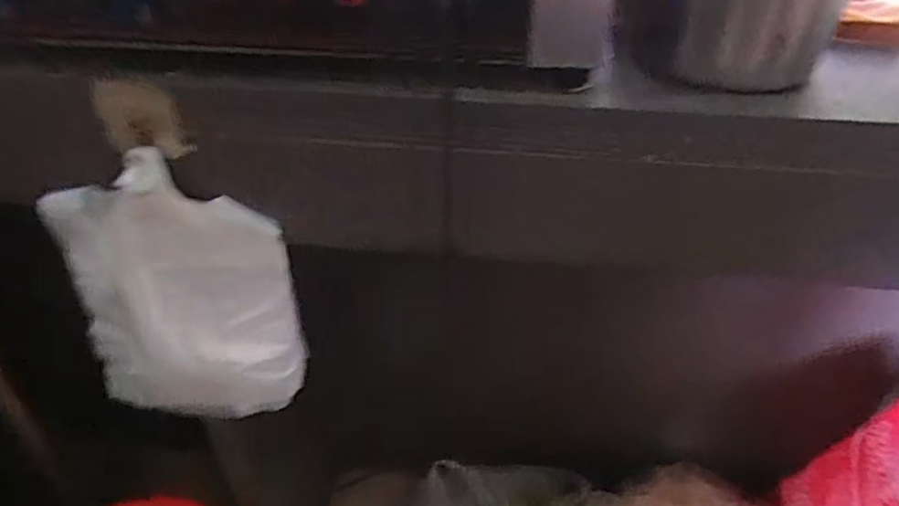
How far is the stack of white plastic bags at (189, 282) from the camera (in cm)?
50.4
